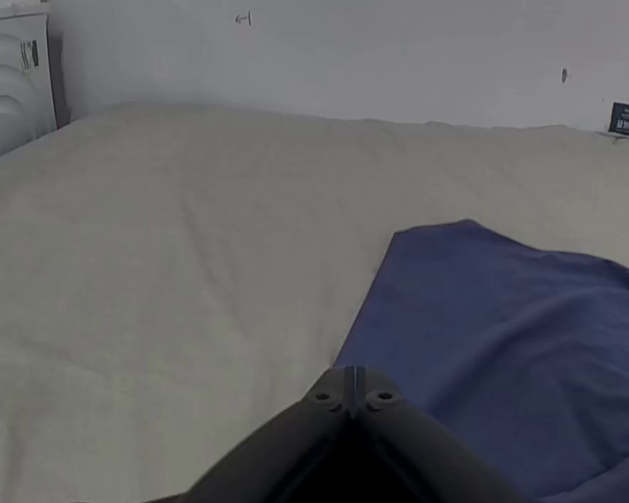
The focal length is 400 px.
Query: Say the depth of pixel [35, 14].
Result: Around 82.2 cm.
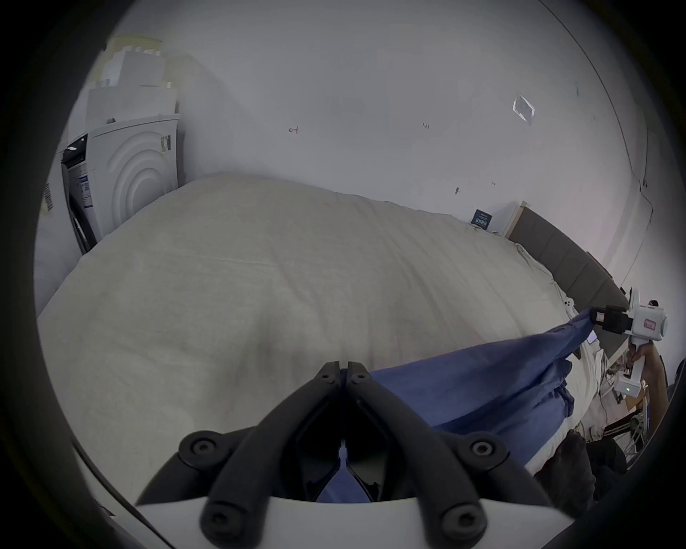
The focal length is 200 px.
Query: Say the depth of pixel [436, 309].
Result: Around 39.2 cm.
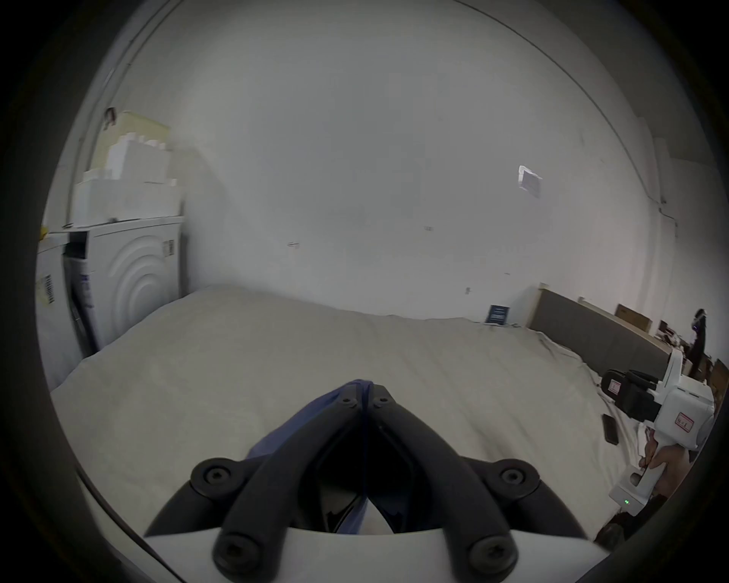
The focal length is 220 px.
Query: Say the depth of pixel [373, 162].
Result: Around 88.4 cm.
